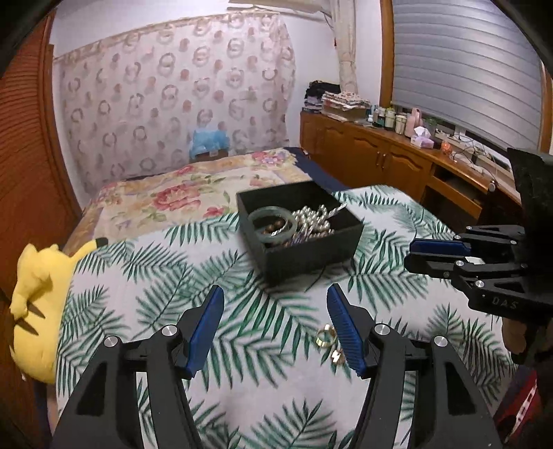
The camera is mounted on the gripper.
From the lens, the floral cover at (180, 197) is about 98.8 cm away.
distance from the point at (367, 300) to the black open box at (311, 257) is roughly 8.5 cm
The estimated depth of the point at (367, 300) from the camera is 22.5 cm.
The leaf-print cloth at (156, 276) and the point at (163, 226) sit about 62.8 cm from each other.
The point at (369, 328) is at a depth of 7.5 cm.
From the lens, the leaf-print cloth at (156, 276) is about 24.4 cm away.
